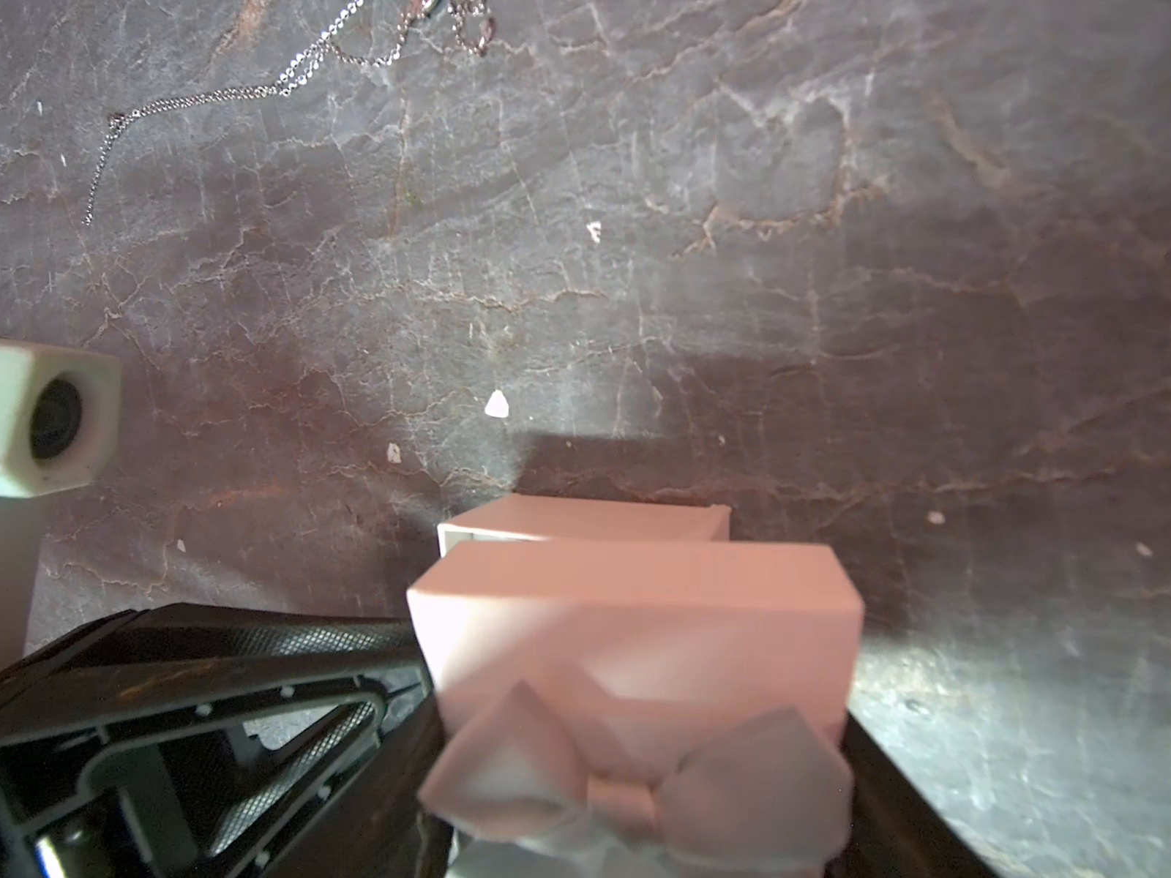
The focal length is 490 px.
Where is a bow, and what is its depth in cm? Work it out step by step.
Location: (525, 803)
Endpoints: (433, 766), (849, 805)
Apparent size = sqrt((849 - 433)^2 + (805 - 766)^2) = 418 px
Physical size: about 5.9 cm
Distance = focal length * physical size / apparent size = 490 * 5.9 / 418 = 6.9 cm
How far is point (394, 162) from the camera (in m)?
0.166
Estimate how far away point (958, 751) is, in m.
0.122
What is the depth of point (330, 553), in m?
0.196
